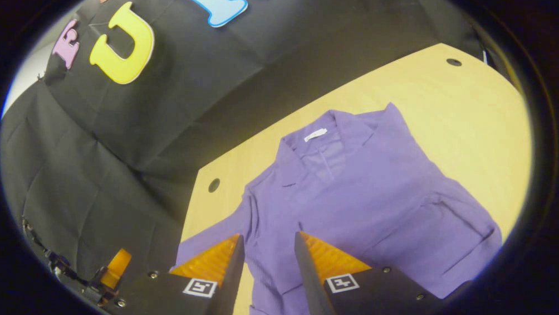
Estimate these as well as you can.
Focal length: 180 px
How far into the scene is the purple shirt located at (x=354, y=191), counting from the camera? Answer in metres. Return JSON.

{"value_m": 0.267}

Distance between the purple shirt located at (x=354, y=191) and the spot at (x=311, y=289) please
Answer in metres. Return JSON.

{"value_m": 0.219}

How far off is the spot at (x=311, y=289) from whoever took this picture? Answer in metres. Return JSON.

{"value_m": 0.074}

